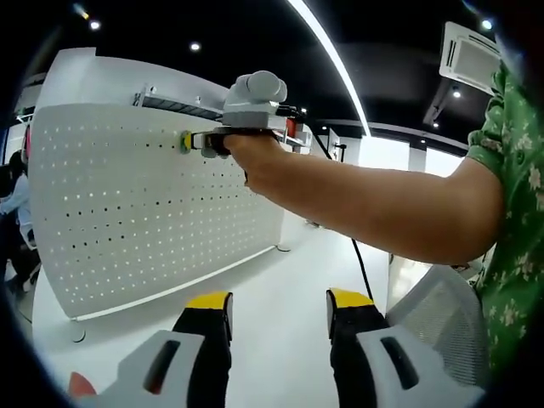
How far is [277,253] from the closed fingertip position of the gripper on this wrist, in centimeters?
50.7

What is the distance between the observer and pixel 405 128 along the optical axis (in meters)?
3.82

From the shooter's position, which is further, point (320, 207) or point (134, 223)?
point (134, 223)

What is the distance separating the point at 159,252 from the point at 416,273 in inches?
119.47

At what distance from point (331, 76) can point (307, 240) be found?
10.932ft

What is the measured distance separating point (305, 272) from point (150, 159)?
0.49m

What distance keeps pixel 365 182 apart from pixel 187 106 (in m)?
2.60

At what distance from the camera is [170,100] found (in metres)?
1.63

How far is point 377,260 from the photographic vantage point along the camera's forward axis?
0.62 m

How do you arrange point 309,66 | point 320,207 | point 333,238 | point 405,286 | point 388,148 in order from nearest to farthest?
point 320,207 → point 333,238 → point 405,286 → point 309,66 → point 388,148

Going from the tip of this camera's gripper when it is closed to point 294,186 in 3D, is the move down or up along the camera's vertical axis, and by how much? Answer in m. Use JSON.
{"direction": "up", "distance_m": 0.073}

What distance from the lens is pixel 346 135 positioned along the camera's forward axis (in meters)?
5.23

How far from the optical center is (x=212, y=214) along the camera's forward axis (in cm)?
39.3

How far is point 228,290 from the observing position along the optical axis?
1.267ft

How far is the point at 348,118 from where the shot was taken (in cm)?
460.3

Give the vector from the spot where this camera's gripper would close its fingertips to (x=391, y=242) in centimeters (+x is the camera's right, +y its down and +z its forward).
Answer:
(11.3, -1.7, 2.2)

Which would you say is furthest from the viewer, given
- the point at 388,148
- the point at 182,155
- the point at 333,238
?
the point at 388,148

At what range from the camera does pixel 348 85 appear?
2.21 m

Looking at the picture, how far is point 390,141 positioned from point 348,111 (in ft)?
5.97

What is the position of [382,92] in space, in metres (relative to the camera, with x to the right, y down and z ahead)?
(2.198, -2.401, 2.661)

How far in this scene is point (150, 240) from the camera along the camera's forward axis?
0.901 ft

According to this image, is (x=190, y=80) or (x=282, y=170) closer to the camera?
(x=282, y=170)

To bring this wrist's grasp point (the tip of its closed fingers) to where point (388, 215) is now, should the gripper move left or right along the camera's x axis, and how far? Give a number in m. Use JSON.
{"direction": "right", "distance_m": 0.104}

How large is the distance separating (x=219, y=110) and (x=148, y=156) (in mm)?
2575

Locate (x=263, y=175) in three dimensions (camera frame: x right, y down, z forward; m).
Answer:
(-0.015, -0.036, 0.195)

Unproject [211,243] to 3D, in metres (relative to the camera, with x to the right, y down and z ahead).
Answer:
(-0.158, 0.085, 0.409)

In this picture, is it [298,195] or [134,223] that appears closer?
[298,195]
